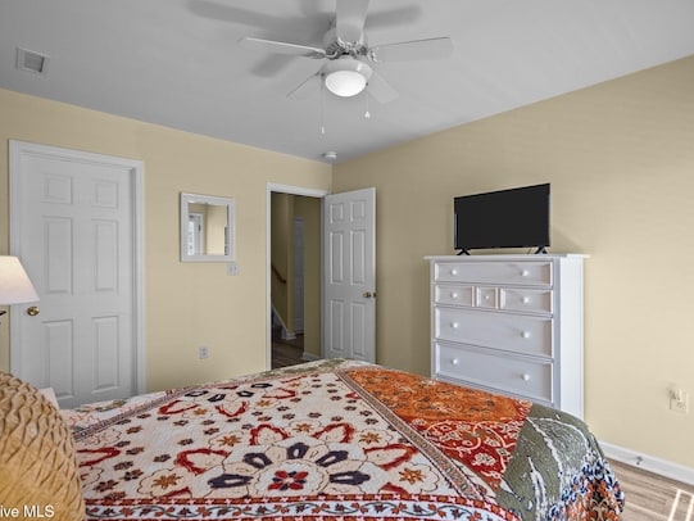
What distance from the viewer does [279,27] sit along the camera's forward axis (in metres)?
2.05

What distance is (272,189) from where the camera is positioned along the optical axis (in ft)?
14.3

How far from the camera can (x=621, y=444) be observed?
259cm

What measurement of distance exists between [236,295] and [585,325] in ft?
10.2

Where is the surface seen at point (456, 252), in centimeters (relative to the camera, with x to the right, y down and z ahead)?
(99, -7, 351)

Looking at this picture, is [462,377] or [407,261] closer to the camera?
[462,377]

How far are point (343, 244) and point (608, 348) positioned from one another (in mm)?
2738

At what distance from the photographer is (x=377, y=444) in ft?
4.18

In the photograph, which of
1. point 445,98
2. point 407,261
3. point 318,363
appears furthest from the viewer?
point 407,261

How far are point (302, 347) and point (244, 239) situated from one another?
255 centimetres

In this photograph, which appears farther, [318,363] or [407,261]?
[407,261]

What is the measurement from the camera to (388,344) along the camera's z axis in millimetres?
4143

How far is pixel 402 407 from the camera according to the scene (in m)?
1.60

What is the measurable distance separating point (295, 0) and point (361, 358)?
11.2 ft

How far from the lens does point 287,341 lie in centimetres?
645

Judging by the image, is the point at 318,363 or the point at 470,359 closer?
the point at 318,363

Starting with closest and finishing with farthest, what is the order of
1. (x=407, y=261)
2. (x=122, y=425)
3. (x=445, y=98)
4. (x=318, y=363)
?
(x=122, y=425) → (x=318, y=363) → (x=445, y=98) → (x=407, y=261)

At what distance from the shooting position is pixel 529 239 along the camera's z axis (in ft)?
9.24

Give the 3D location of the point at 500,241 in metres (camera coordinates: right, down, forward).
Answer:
(1.19, -0.14, 2.99)

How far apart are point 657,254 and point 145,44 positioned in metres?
3.34

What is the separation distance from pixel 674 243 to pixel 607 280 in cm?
43

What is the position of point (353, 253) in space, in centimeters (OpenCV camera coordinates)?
(7, -8, 439)

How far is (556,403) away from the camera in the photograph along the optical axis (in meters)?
2.56
